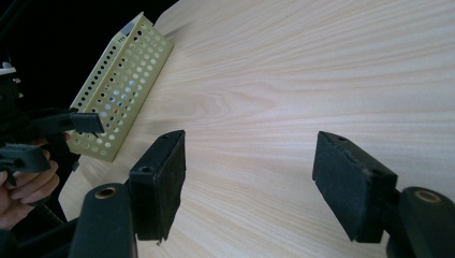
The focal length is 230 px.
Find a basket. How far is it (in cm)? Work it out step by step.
Position in the image: (114, 90)
Endpoints: (81, 153), (150, 21)
Apparent size = √((150 − 81)² + (153 − 21)²) = 149 px
Real size ≈ 27.3 cm
Distance = focal length × real size ÷ apparent size = 230 × 27.3 ÷ 149 = 42.1 cm
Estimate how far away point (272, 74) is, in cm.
22.7
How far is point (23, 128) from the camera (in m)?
0.27
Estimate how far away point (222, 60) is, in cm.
31.1
